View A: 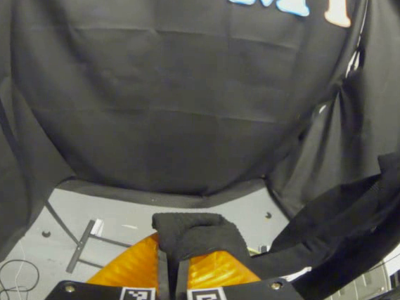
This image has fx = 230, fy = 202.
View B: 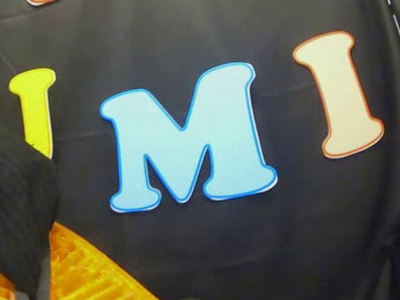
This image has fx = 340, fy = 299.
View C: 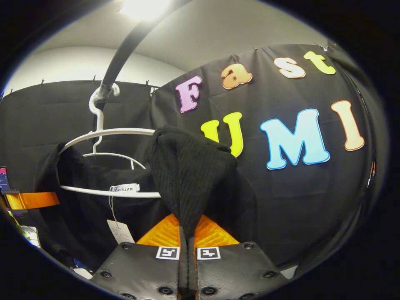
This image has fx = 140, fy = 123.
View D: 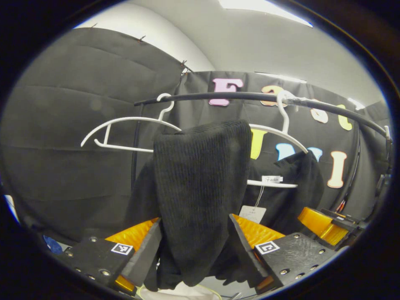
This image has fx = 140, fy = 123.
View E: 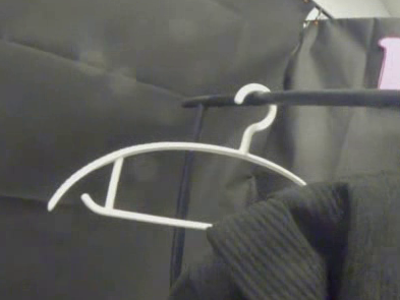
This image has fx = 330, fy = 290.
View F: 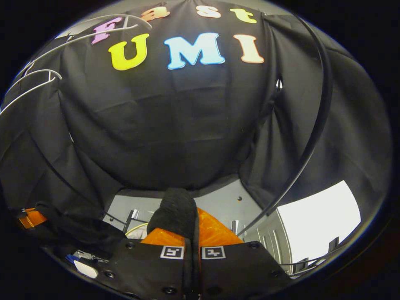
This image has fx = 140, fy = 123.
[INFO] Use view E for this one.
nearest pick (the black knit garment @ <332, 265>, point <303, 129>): The black knit garment @ <332, 265>.
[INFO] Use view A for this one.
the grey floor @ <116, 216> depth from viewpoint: 106.0 cm.
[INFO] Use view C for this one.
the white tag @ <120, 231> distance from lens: 14.5 cm.
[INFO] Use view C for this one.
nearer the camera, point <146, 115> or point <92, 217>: Point <92, 217>.
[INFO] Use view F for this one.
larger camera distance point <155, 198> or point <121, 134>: Point <155, 198>.
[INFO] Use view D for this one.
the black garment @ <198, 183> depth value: 13.8 cm.
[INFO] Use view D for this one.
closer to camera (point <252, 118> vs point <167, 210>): Point <167, 210>.
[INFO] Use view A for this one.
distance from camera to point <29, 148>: 82.7 cm.
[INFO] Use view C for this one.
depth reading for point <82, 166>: 16.9 cm.
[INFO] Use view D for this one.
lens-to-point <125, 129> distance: 83.1 cm.
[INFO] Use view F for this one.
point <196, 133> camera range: 84.1 cm.
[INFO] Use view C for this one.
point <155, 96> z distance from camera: 122.2 cm.
